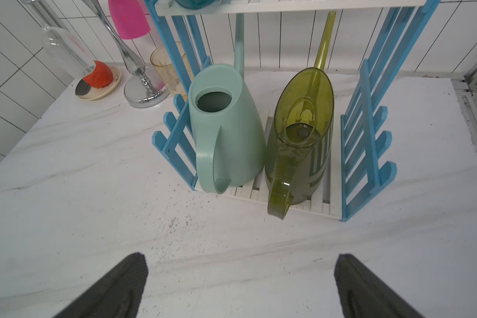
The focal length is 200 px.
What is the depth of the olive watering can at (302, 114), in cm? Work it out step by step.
Physical size ≈ 7.7 cm
Opposite edges: (274, 112), (333, 117)
Size in pixels = √((333 - 274)² + (117 - 112)²) = 59 px
Depth = focal length × physical size / size in pixels = 200 × 7.7 / 59 = 26.1 cm
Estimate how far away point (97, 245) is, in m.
0.387
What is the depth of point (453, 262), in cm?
29.4
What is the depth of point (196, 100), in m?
0.284
